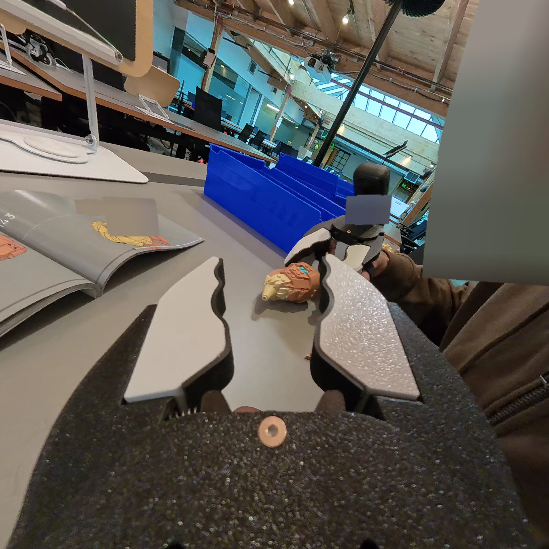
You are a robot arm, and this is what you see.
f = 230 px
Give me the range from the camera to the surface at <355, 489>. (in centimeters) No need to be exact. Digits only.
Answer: 4
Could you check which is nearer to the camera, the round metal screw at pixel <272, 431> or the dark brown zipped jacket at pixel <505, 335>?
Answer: round metal screw
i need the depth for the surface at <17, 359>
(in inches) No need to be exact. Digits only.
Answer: 5
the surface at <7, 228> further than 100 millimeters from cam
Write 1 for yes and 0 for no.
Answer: 1
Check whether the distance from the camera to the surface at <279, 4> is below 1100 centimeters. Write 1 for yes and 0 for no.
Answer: 1
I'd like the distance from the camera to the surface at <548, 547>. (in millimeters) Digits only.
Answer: 148
